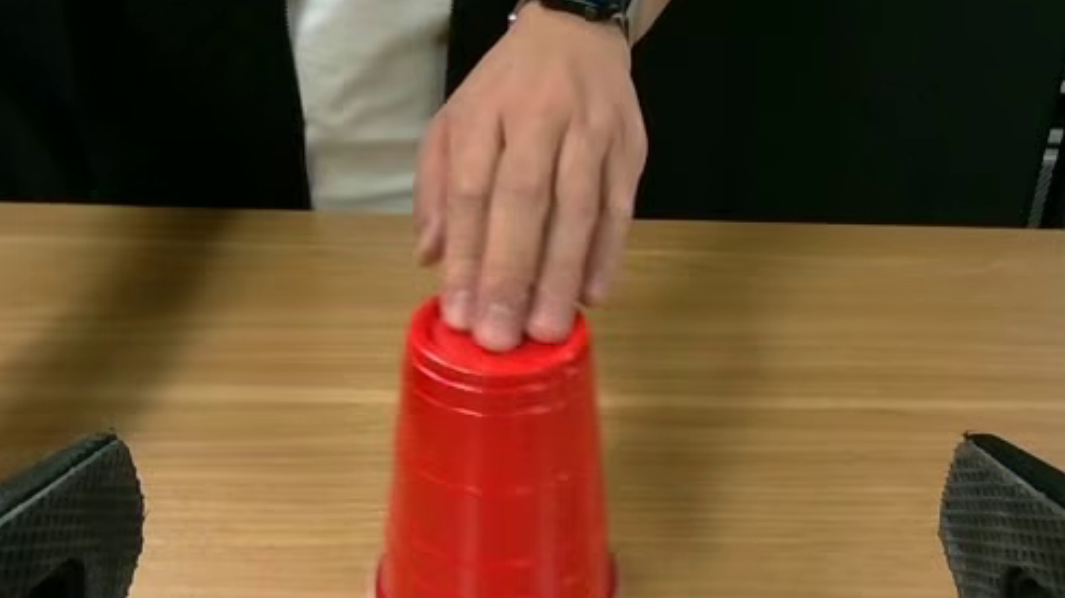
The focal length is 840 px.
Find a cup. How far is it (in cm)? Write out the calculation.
Location: (495, 588)
Opposite edges: (391, 487), (606, 512)
Apparent size = sqrt((606 - 391)**2 + (512 - 487)**2) = 216 px
Real size ~ 7.1 cm
Depth = focal length * real size / apparent size = 840 * 7.1 / 216 = 27.6 cm
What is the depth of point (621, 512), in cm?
36.2
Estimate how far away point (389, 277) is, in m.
0.553
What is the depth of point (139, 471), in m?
0.376
